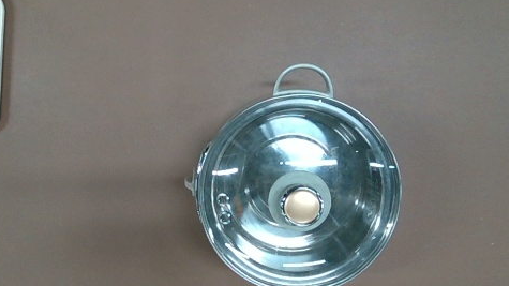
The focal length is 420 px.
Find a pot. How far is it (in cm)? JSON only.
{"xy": [294, 186], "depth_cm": 46.5}
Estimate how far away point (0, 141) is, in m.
0.634
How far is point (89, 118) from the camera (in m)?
0.626
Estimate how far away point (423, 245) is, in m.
0.629
